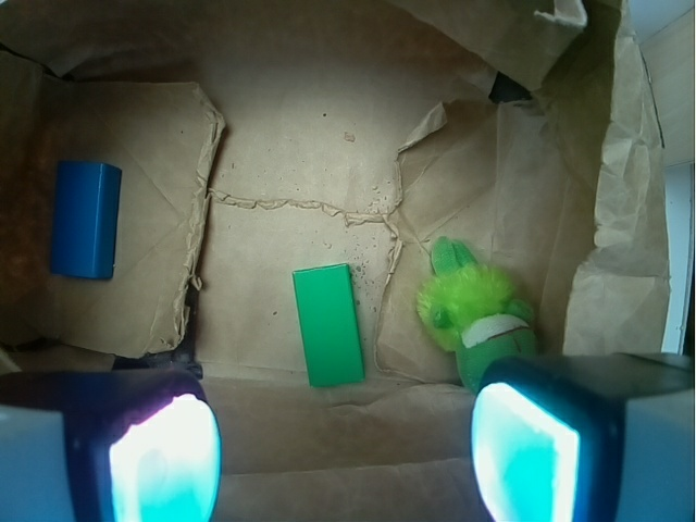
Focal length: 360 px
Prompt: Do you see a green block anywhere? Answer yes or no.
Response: Yes.

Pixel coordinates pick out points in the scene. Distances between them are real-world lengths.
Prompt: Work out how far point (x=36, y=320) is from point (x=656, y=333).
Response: Around 283mm.

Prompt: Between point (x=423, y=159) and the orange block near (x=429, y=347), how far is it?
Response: No orange block visible.

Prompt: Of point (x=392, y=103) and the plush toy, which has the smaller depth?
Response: The plush toy.

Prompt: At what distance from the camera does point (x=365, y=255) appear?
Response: Around 202mm.

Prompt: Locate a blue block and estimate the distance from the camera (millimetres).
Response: (x=86, y=218), 191mm

